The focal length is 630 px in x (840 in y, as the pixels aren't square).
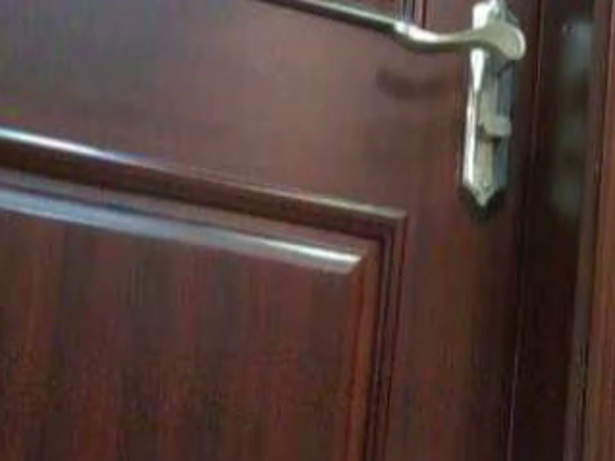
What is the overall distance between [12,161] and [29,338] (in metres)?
0.105

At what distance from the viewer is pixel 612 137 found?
0.468 metres

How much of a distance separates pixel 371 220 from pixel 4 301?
29.4 centimetres

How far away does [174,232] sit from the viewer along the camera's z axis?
20.90 inches

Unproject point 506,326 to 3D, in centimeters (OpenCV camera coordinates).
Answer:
(17.7, 6.5, 55.0)

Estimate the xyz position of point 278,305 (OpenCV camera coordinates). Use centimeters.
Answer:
(-2.4, 4.9, 53.5)

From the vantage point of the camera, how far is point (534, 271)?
0.532 metres

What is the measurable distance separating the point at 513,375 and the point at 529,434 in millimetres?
48

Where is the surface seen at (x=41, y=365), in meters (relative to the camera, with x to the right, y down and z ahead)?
(-0.206, 0.080, 0.509)

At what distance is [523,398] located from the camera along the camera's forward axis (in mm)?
524

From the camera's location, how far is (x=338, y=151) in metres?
0.551

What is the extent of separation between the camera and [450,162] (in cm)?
56.2

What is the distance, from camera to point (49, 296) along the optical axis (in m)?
0.515

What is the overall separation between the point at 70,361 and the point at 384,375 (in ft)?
0.830

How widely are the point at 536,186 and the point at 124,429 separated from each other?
379 mm

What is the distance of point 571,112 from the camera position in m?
0.516

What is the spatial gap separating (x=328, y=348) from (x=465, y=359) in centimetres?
12.2

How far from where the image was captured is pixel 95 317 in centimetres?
51.7
